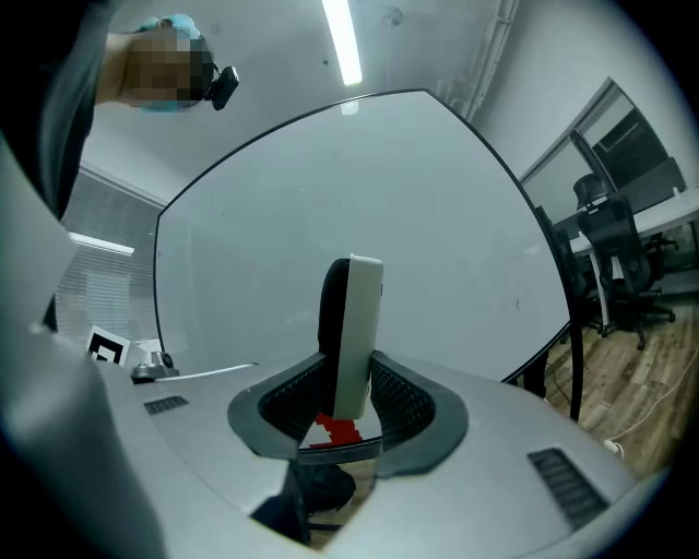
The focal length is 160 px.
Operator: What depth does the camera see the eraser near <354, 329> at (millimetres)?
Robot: 97 mm
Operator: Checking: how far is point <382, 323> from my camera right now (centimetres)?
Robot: 28.1 cm
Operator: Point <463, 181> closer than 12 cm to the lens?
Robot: no
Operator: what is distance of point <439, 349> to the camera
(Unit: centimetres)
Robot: 25.9 cm
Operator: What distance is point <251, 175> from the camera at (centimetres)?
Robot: 37.7 cm
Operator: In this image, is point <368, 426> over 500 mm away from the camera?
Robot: no
